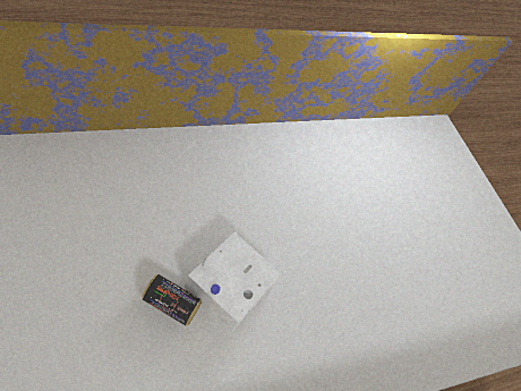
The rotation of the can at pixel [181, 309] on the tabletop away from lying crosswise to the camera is 26 degrees.
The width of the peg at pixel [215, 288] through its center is 21 mm.
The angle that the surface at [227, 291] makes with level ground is 1 degree.
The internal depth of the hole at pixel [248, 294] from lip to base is 23 mm.
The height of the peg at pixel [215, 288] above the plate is 8 mm.
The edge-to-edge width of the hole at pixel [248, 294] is 23 mm.
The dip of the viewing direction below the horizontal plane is 55 degrees.
